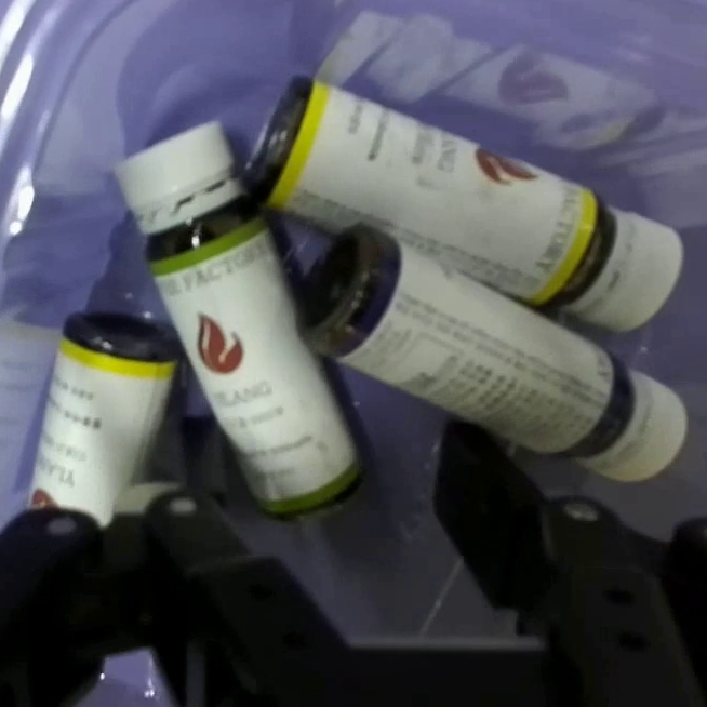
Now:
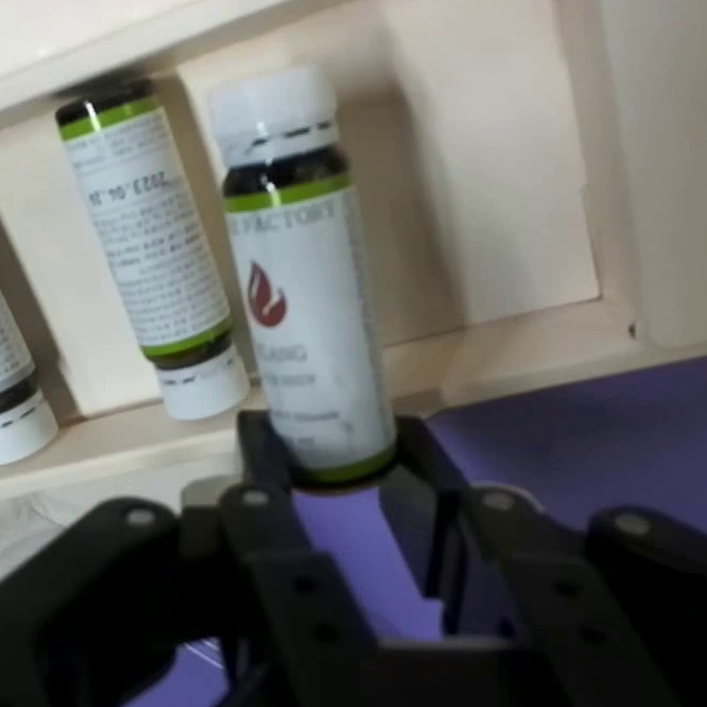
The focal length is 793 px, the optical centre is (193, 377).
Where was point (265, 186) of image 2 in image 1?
moved
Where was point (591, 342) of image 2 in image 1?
out of view
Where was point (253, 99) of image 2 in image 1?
moved
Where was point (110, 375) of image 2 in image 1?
out of view
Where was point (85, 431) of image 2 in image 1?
out of view
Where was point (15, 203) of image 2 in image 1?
out of view
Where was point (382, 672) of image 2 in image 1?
on the gripper
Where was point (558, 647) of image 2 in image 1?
on the gripper
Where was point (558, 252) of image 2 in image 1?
out of view
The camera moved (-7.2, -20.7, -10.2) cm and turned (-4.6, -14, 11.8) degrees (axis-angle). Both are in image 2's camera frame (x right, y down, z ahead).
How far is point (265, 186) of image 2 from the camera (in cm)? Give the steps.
In image 1: it moved, so can't triangulate
Depth by eye ~ 13.9 cm
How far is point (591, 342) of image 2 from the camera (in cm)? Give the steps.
In image 1: out of view, so can't triangulate
Depth by eye ~ 17.1 cm
